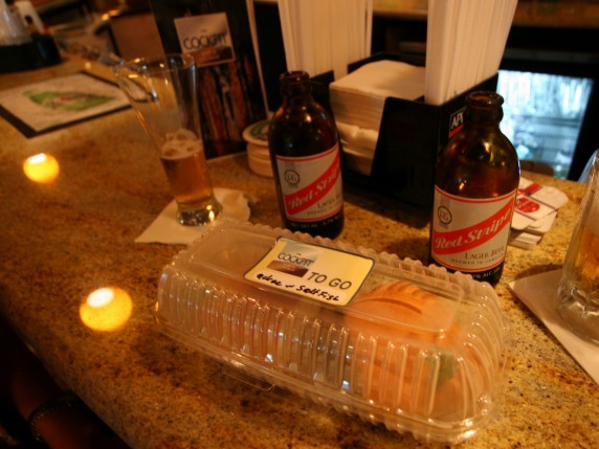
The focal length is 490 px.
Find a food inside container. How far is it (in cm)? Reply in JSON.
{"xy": [342, 328], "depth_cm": 34.2}
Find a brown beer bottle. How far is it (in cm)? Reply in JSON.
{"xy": [474, 194], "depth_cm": 39.9}
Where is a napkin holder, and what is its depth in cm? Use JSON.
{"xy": [409, 140], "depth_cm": 50.1}
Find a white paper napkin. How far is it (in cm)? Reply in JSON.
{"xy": [191, 233], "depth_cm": 54.6}
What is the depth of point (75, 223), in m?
0.576
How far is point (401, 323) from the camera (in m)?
0.330
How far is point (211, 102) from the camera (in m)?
0.655
